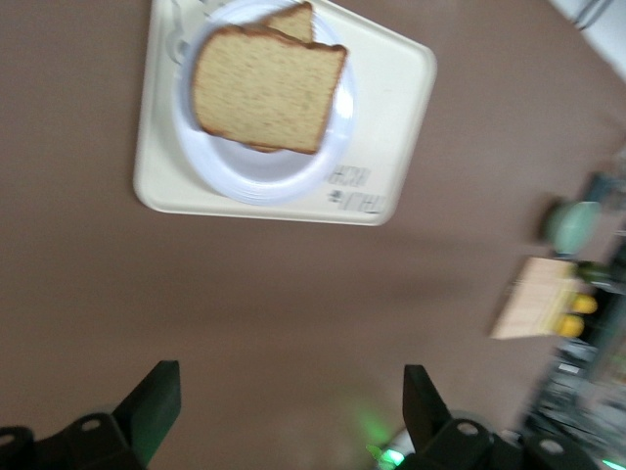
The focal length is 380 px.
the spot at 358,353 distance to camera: 73 centimetres
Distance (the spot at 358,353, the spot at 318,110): 49 centimetres
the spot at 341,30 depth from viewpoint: 46 centimetres
